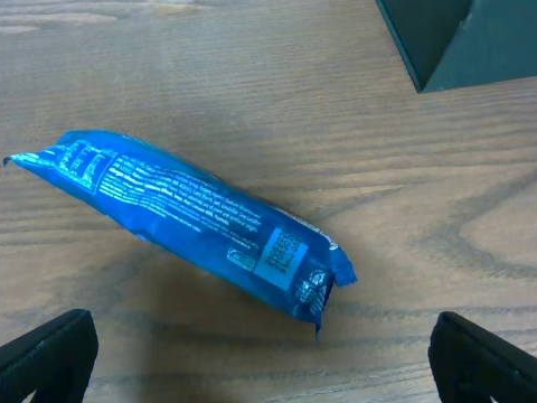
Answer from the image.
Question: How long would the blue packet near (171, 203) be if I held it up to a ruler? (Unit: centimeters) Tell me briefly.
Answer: The estimated length of the blue packet near (171, 203) is 15.5 centimeters.

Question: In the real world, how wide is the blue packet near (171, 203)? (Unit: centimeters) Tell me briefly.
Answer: Side to side, the width of the blue packet near (171, 203) is about 4.3 centimeters.

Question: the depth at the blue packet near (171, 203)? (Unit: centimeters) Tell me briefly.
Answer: The camera sees the blue packet near (171, 203) at a depth of 17.6 centimeters.

